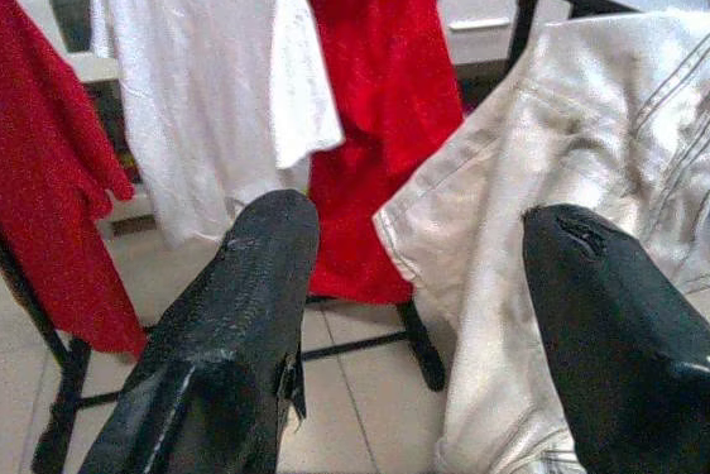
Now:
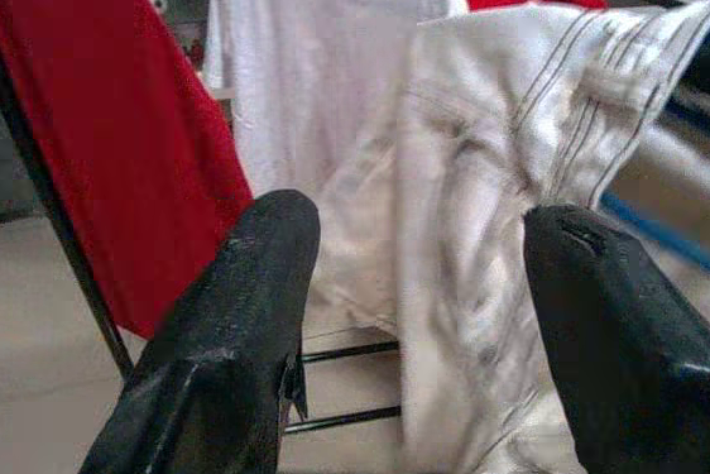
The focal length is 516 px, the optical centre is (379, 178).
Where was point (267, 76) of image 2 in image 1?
[145, 45]
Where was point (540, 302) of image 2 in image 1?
on the gripper
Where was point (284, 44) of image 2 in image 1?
[157, 14]
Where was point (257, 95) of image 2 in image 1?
[138, 64]
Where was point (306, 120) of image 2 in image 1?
[186, 87]
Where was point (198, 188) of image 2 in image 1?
[62, 143]
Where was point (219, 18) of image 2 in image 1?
out of view
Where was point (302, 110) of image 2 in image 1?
[181, 77]
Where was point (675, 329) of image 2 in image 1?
on the gripper
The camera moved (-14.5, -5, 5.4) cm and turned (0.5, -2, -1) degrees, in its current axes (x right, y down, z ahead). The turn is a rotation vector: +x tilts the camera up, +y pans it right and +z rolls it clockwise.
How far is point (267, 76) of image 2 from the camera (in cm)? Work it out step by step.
In image 1: (145, 45)
Lens distortion: small
With the camera's turn undone = (145, 45) rotated by (-0.5, 2, 1) degrees = (169, 48)
Disparity in x = 169 - 267 = -98 px
Pixels from centre = 169 - 379 = -210 px
Depth = (focal length · move right - pixels from centre · move ahead) / disparity = (516 · (-14.5) - (-210) · 5.4) / (-98) = (-7482 - (-1134)) / (-98) = -6348 / (-98) = 64.8 cm
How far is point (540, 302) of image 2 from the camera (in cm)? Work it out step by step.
In image 1: it moves with the camera, so can't triangulate
Depth by eye ≈ 9.1 cm
